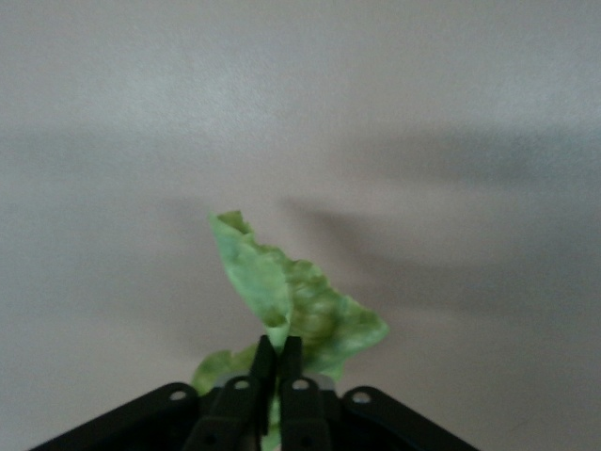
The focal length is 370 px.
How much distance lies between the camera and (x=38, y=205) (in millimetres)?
276

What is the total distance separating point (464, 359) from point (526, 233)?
0.335 ft

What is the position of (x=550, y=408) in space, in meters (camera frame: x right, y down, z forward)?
(0.188, 0.137, 0.269)

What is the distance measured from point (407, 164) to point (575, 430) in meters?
0.241

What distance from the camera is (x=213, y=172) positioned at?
0.830 feet

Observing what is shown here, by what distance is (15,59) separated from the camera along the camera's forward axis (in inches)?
9.82

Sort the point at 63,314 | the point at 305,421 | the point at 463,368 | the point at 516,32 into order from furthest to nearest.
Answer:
the point at 63,314 → the point at 463,368 → the point at 516,32 → the point at 305,421

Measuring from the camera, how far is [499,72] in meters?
0.217

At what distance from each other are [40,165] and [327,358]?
0.251 metres

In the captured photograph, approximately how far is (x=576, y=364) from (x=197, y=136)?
312 millimetres

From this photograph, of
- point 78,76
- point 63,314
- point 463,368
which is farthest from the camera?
point 63,314

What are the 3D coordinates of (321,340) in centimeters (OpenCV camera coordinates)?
(0.9, 5.1, 16.2)

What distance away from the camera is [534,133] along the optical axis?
22.3cm

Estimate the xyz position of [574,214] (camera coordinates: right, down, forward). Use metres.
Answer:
(0.177, -0.007, 0.232)

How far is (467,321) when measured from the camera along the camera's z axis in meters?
0.259

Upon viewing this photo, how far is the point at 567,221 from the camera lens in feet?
0.767

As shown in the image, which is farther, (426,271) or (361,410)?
(426,271)

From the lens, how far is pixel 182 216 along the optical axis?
0.866 feet

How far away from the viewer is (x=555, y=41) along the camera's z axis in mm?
209

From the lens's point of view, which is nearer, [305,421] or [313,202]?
[305,421]

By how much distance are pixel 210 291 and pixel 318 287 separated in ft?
0.457

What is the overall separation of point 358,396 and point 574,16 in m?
0.239

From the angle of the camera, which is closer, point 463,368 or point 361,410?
point 361,410
